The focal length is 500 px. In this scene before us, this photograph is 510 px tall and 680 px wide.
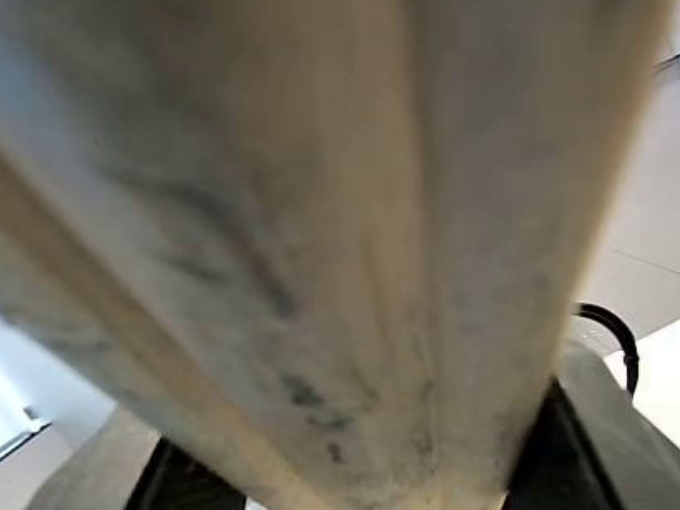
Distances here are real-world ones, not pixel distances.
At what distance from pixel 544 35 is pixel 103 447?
0.065 meters

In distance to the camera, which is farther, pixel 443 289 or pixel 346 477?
pixel 346 477

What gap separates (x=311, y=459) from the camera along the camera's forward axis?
63 mm

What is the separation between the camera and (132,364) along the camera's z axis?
50mm

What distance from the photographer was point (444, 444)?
63 millimetres

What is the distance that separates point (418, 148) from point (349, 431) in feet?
0.118

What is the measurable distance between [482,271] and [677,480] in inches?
1.41

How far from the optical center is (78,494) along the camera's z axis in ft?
0.191

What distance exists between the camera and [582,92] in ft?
0.109

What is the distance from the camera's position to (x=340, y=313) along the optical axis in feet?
0.146

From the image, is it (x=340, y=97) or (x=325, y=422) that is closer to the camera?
(x=340, y=97)

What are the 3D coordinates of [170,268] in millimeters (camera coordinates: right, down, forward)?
(-13, 1, 41)

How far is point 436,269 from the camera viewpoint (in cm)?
4.2

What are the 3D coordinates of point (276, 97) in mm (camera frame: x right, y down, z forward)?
(-4, -10, 33)

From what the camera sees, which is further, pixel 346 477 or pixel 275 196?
pixel 346 477

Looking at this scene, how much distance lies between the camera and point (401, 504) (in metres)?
0.075

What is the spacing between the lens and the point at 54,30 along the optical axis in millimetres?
31

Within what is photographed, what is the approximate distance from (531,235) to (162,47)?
1.14 inches

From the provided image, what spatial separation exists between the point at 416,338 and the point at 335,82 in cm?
2.6

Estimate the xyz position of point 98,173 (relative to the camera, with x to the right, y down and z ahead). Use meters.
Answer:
(-0.016, -0.005, 0.037)

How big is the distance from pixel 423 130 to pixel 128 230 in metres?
0.023
